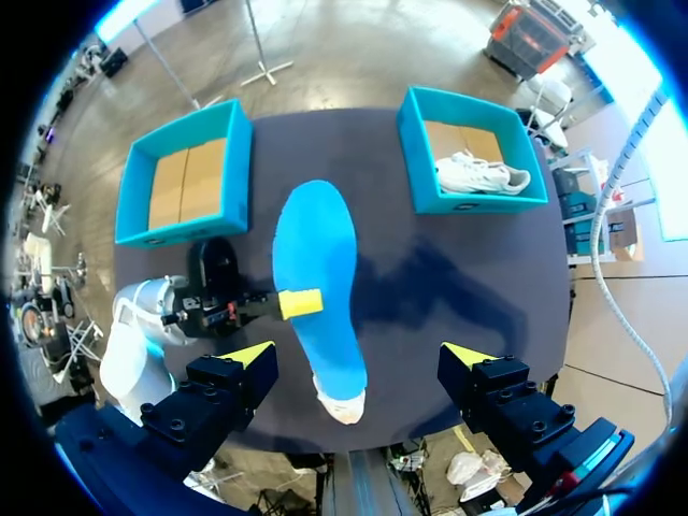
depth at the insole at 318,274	22.4 cm
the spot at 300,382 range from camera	49.0 cm
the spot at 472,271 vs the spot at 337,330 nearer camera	the spot at 337,330
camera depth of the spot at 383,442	50.4 cm
